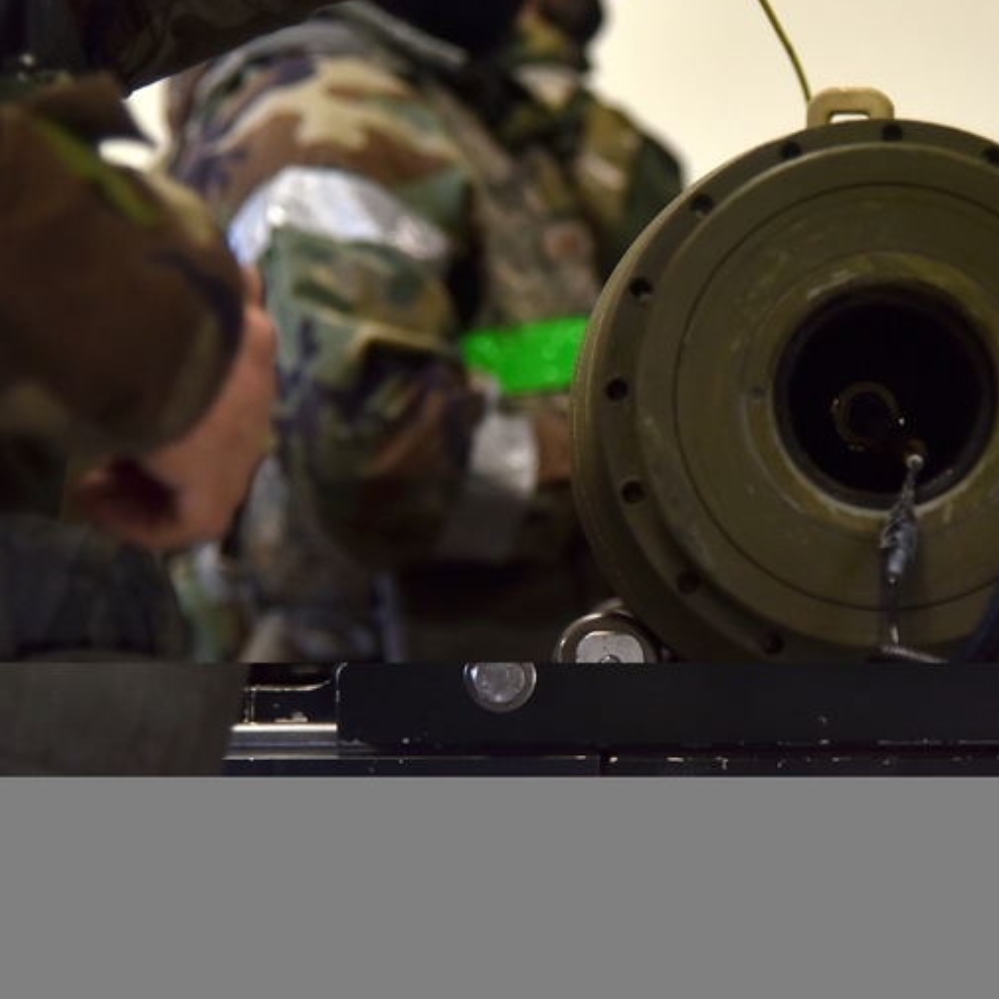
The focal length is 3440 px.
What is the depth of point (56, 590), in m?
2.083
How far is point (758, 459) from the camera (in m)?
2.141
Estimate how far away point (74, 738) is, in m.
2.106
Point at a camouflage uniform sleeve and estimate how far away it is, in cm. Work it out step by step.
Pixel: (353, 287)
Endpoints: (297, 54), (412, 556)
Span in pixels = √((412 − 297)² + (556 − 54)²) = 515 px
True span ≈ 37.5 cm
Distance = focal length × true span ÷ span in pixels = 3440 × 37.5 ÷ 515 = 250.5 cm
